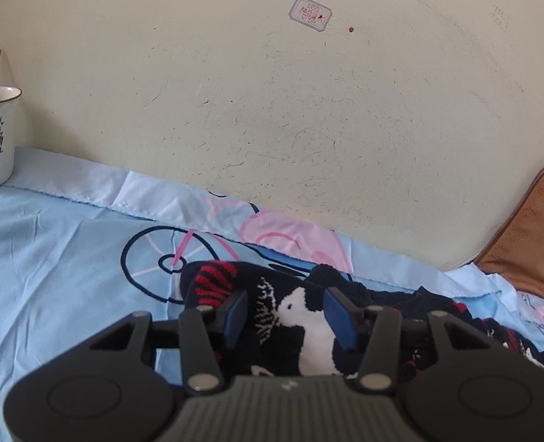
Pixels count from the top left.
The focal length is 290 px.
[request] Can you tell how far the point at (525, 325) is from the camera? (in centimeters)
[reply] 27.5cm
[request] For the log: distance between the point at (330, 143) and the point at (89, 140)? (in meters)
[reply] 0.240m
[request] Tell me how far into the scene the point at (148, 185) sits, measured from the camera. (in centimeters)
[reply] 25.2cm
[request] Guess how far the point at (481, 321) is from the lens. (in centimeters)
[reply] 25.8cm
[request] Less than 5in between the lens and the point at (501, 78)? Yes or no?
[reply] No
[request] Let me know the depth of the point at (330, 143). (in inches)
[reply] 10.5in
